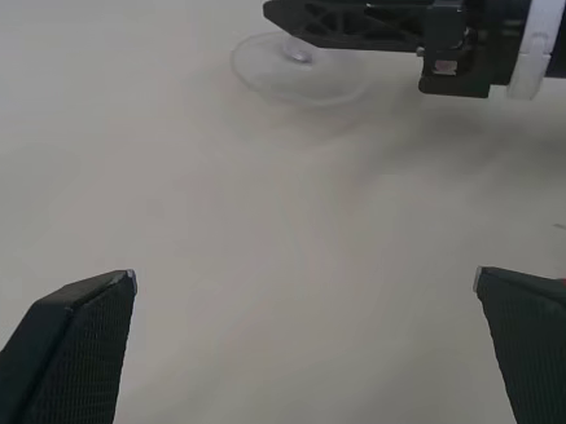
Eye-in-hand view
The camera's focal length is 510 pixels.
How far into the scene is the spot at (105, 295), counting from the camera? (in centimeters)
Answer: 8.4
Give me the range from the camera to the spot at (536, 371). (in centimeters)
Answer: 8.0
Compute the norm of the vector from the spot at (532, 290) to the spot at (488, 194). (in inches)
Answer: 7.1
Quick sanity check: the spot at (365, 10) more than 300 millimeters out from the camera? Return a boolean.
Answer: false
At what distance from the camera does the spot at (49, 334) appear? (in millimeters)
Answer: 67
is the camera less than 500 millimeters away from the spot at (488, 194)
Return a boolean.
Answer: true
